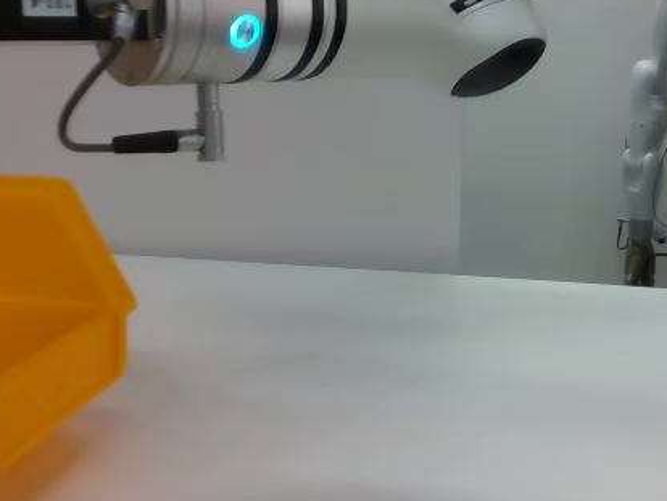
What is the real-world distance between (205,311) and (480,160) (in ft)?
6.040

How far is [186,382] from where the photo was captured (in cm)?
54.3

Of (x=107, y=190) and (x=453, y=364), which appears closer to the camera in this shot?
(x=453, y=364)

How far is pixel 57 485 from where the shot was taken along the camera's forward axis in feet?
1.410

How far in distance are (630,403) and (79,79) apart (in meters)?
0.503

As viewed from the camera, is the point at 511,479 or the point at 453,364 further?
the point at 453,364

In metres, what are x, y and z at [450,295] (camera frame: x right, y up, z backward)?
(0.084, -0.032, -0.708)

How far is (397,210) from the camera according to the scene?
30.59 inches

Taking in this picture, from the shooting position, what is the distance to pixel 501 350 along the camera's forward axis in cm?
59.9

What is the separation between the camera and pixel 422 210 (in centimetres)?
77.4

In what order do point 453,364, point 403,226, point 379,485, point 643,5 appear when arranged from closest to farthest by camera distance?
point 379,485 → point 453,364 → point 403,226 → point 643,5

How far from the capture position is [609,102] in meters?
2.337

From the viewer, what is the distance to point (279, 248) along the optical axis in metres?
0.797

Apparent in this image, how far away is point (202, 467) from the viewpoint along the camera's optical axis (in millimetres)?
446

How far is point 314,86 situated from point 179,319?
0.228m

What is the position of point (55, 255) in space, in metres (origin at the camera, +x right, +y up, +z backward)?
(-0.133, -0.002, -0.474)

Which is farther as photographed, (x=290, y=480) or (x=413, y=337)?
(x=413, y=337)

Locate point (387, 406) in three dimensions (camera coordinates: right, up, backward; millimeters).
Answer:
(28, -81, -512)

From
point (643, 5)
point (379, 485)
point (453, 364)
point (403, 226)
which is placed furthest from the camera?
point (643, 5)

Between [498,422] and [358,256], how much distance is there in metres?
0.311

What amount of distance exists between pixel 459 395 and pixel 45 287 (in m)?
0.220

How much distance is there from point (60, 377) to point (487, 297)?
0.364 meters

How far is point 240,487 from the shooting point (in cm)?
42.7
